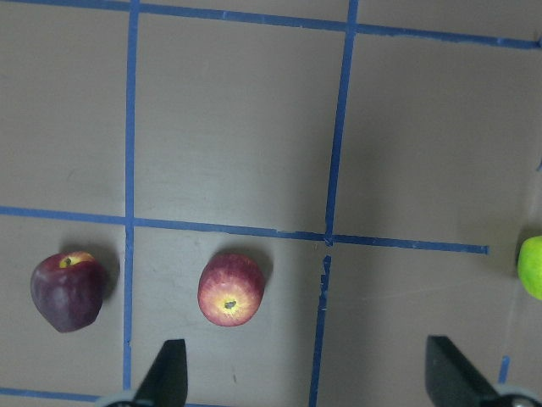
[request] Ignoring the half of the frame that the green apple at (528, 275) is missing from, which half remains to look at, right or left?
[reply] Right.
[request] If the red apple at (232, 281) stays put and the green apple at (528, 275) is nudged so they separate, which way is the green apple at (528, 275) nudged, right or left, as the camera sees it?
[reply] Right.
